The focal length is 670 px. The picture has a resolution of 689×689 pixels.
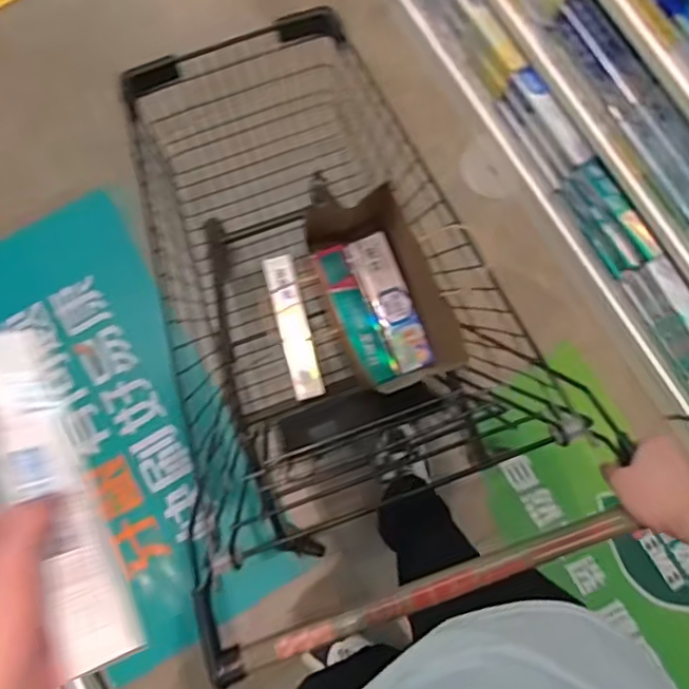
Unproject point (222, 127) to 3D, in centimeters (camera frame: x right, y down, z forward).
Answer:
(-20.4, -36.2, 109.7)

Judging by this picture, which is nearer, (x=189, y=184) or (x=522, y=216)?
(x=189, y=184)

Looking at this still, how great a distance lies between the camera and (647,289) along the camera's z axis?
1364 millimetres

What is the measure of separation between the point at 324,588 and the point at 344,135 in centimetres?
95.7

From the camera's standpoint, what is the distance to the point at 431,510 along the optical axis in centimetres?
146.3

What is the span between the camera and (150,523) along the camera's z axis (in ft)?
5.010

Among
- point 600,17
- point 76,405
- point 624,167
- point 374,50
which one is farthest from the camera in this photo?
point 374,50

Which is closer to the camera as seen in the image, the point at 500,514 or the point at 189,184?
the point at 189,184

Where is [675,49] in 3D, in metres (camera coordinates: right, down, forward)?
(0.499, -0.446, 1.003)

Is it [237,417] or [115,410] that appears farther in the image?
[115,410]

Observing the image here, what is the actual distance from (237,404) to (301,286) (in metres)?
0.270

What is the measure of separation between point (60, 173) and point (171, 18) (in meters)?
0.536

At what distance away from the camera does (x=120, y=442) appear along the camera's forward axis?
59.98 inches

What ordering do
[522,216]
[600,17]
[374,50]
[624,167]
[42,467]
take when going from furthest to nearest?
1. [374,50]
2. [522,216]
3. [624,167]
4. [600,17]
5. [42,467]

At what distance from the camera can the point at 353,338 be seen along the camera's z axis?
1.091m

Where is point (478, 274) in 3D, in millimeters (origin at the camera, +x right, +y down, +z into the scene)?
(162, -84, 804)

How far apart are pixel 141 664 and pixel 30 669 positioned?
126.2 cm

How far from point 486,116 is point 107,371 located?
1.064 m

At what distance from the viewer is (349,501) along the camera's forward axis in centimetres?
147.5

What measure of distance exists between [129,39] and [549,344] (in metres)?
1.350

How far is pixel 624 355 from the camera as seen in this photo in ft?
5.232

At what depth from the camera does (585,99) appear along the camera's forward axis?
126.2 cm

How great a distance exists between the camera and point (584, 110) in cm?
127.9
